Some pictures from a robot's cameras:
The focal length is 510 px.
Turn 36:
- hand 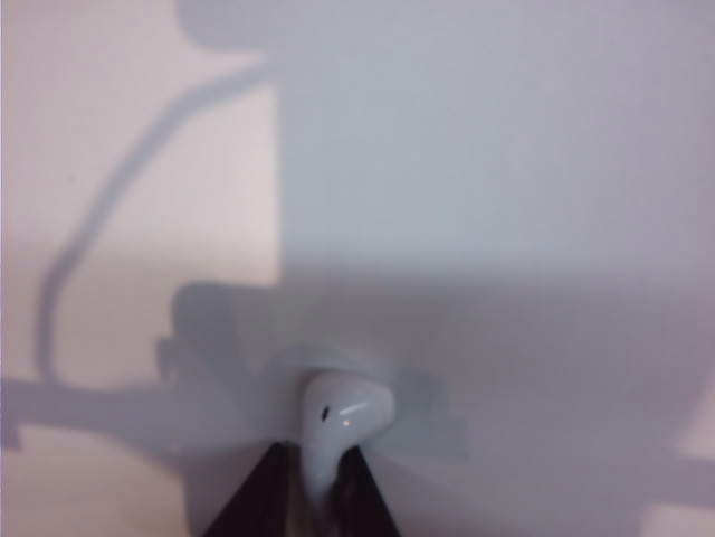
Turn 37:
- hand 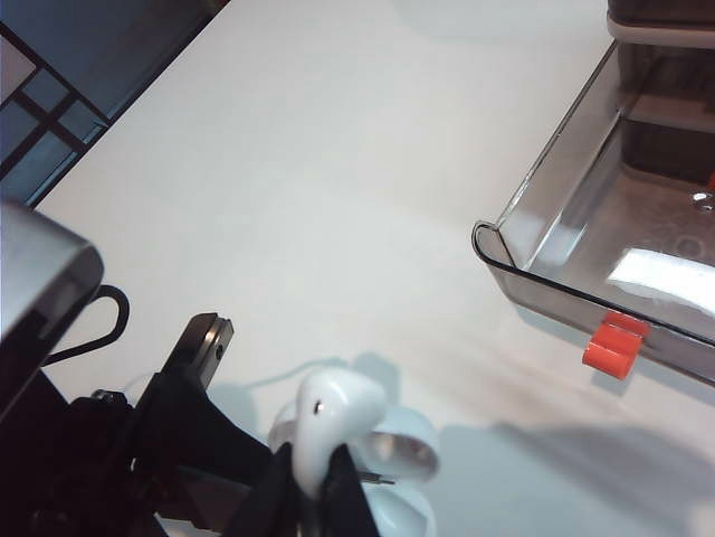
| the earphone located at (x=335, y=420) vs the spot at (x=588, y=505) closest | The earphone located at (x=335, y=420). |
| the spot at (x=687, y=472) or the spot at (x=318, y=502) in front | The spot at (x=318, y=502). |
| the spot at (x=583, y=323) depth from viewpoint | 212 millimetres. |
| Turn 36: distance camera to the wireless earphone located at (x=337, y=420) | 89 millimetres. |
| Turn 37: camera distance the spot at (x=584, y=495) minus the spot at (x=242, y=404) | -115 millimetres. |
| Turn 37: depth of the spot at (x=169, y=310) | 435 millimetres. |
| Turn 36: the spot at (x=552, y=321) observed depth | 90 millimetres. |
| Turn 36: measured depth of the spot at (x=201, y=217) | 94 millimetres. |
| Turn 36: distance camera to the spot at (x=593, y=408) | 93 millimetres. |
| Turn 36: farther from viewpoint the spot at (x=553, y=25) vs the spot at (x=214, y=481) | The spot at (x=214, y=481). |
